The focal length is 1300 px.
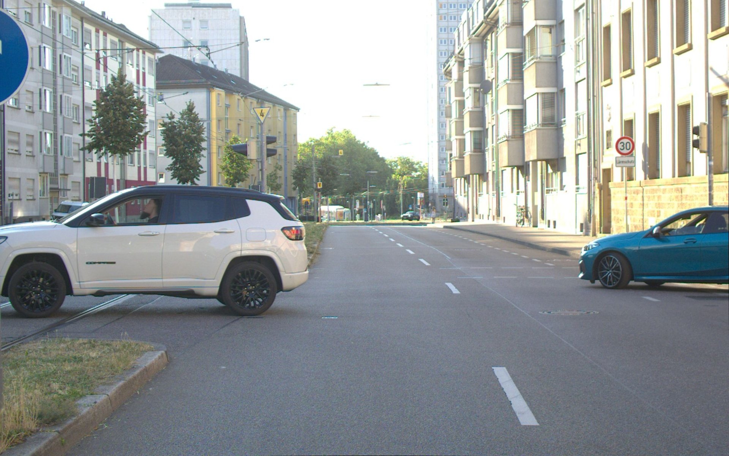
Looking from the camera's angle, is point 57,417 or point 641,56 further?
point 641,56

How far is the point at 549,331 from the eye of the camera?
590 inches

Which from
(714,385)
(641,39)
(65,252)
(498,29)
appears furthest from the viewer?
(498,29)

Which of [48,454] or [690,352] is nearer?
[48,454]

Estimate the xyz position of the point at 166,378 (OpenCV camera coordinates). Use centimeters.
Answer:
(-164, 129, 1089)

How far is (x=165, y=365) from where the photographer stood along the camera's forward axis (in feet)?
36.5

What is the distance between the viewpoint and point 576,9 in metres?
51.4

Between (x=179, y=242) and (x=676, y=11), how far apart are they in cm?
2338

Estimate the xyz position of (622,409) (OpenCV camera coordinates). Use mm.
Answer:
(1920, 1361, 9606)

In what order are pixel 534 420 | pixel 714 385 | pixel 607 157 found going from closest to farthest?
pixel 534 420
pixel 714 385
pixel 607 157

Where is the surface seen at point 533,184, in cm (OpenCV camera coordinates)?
(861, -196, 6551)

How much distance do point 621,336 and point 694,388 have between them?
3749 millimetres

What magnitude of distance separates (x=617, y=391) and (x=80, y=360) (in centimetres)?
449

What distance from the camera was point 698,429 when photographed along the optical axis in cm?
886

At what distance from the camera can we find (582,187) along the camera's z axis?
165 feet

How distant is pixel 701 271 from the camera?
21.1 m

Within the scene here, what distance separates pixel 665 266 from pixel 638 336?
7.35m

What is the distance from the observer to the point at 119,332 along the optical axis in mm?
14412

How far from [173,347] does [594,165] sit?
3785cm

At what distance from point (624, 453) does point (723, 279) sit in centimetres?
1370

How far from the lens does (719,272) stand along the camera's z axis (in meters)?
20.9

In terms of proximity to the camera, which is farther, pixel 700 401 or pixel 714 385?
pixel 714 385

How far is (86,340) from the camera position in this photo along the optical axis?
44.4 feet
